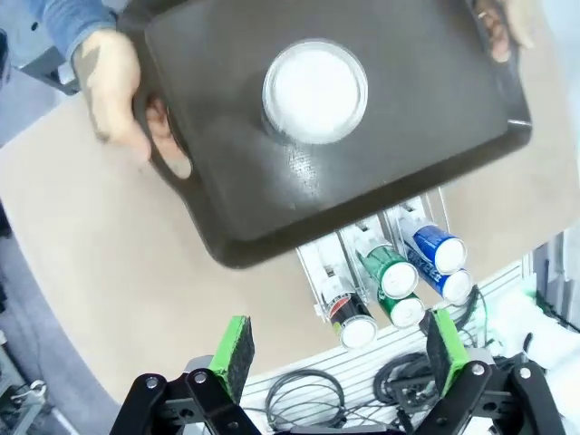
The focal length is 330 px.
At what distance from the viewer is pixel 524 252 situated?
1.888ft

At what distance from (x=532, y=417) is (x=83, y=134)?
0.593 metres

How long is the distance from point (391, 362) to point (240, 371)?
0.772 metres

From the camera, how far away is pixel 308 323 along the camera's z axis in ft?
1.849

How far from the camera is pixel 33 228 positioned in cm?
47.9

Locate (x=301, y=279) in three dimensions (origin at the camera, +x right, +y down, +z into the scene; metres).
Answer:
(0.021, 0.097, 0.542)

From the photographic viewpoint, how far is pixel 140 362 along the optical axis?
22.00 inches

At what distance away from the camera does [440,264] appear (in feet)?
1.308

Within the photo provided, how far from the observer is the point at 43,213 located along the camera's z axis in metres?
0.474

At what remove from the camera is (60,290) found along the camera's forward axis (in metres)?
0.511

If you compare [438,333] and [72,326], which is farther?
[72,326]

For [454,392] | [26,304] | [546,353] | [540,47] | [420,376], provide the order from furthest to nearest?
1. [26,304]
2. [420,376]
3. [546,353]
4. [540,47]
5. [454,392]

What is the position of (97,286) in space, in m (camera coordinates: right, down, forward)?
(-0.344, 0.118, 0.514)

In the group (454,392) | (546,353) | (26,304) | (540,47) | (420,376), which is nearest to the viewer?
(454,392)

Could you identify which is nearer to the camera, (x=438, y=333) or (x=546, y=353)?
(x=438, y=333)

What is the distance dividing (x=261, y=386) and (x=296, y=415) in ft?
0.480

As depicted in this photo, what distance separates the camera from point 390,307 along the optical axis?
1.373ft

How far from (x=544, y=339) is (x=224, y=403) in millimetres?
819

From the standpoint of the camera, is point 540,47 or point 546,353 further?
point 546,353

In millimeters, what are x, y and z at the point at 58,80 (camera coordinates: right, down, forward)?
(-1003, -613, 1085)

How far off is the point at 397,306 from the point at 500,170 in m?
0.348

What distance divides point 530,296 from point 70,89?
1.894 meters

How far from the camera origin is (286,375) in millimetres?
751
